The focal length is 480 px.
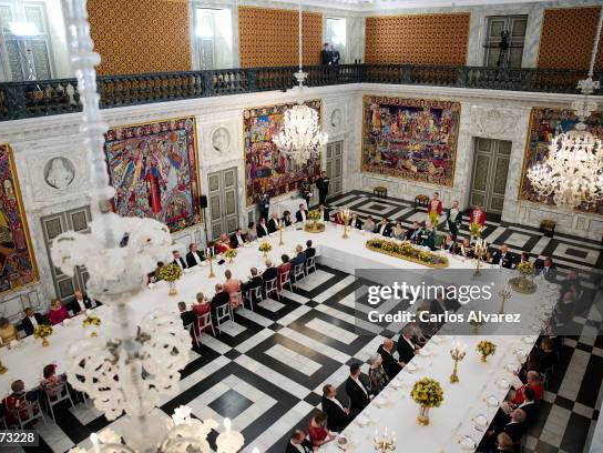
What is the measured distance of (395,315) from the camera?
11.0 metres

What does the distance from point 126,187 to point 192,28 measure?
4649mm

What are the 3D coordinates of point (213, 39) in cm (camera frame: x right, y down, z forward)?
(-259, -549, 1409)

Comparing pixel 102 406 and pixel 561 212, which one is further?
pixel 561 212

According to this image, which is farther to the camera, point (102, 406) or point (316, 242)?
point (316, 242)

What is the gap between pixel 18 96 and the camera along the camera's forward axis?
9.15 meters

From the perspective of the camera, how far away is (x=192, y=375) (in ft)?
29.3

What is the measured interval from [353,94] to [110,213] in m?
17.0

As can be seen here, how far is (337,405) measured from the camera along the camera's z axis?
7.00m

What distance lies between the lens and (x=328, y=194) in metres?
18.9

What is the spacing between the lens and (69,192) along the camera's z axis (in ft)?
34.9

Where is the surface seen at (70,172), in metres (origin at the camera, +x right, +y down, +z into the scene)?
(-5.12, -1.19, 10.56)

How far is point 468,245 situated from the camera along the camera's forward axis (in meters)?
11.8

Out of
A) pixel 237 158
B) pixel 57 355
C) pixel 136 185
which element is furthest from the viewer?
pixel 237 158

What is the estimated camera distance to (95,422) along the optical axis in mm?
7868

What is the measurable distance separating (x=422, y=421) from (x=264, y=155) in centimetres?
1076

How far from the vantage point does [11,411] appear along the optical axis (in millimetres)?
7036

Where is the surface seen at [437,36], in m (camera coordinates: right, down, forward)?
(4.79, -6.71, 17.03)

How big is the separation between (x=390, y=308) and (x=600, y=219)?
25.8 feet

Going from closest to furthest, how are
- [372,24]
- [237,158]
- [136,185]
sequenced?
[136,185], [237,158], [372,24]

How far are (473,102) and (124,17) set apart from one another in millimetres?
11040

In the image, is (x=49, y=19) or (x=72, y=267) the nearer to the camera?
(x=72, y=267)

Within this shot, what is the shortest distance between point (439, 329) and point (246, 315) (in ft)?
13.8
